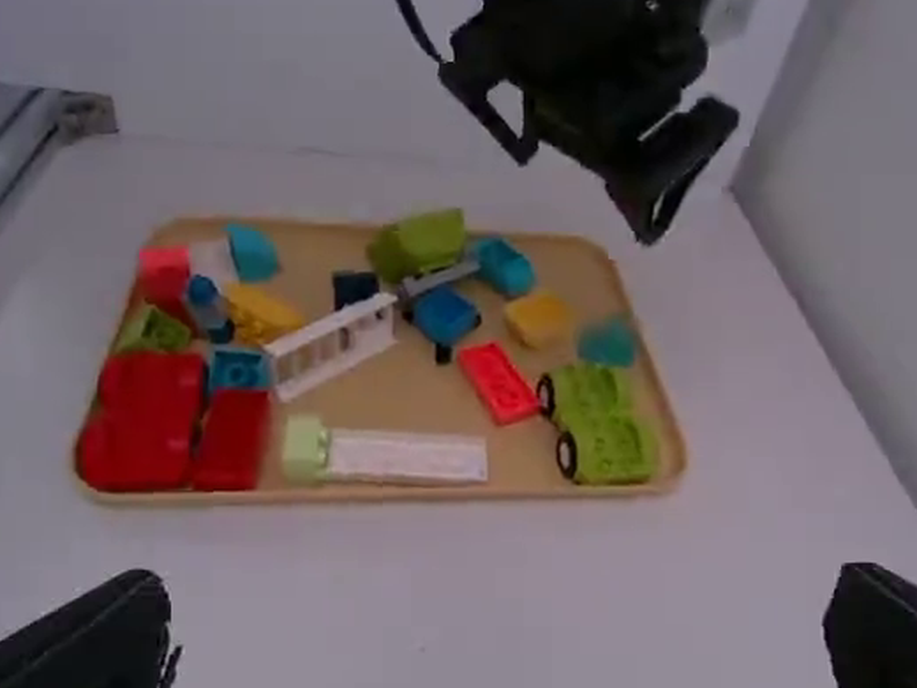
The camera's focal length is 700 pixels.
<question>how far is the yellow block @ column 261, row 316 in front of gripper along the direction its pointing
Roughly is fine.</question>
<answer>Moving straight along its axis, the tool tip reaches the level of the yellow block @ column 261, row 316 after 35 centimetres.</answer>
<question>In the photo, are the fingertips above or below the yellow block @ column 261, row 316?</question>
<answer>In the photo, the fingertips are below the yellow block @ column 261, row 316.</answer>
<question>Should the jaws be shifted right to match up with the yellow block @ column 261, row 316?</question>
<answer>Nope.</answer>
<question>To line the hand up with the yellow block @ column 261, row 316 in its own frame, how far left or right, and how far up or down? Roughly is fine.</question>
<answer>In the gripper's frame, pointing the fingers straight at the yellow block @ column 261, row 316 calls for a shift of 16 centimetres left and 11 centimetres down.</answer>
